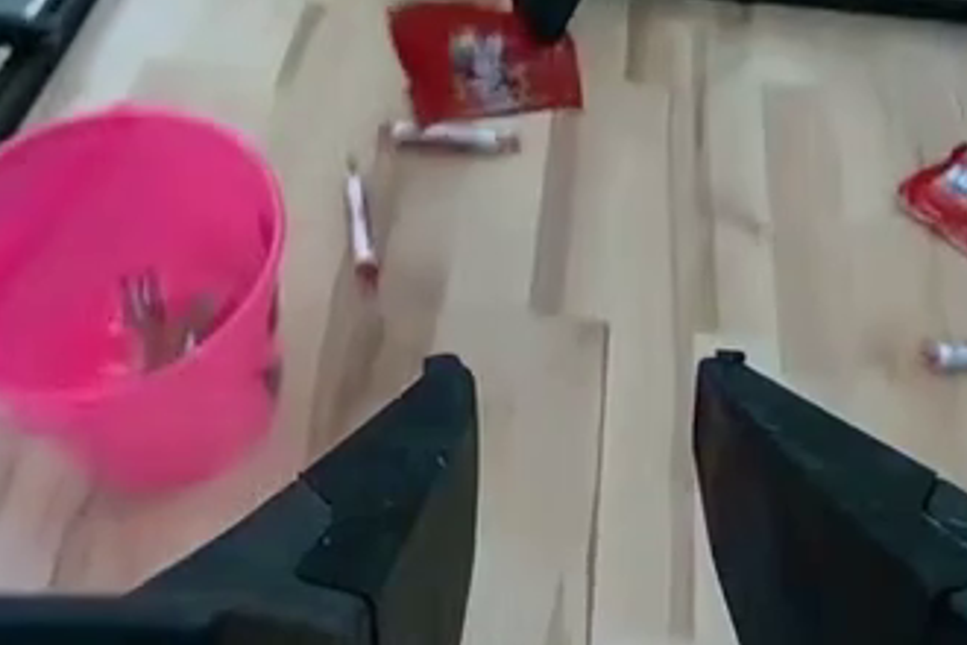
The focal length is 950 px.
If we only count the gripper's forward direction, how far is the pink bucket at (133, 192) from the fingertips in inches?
That'd be 12.9 inches.

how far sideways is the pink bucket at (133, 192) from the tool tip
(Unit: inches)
Something like 7.3 inches left.

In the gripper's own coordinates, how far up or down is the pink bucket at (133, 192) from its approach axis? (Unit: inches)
Shift 3.1 inches down.

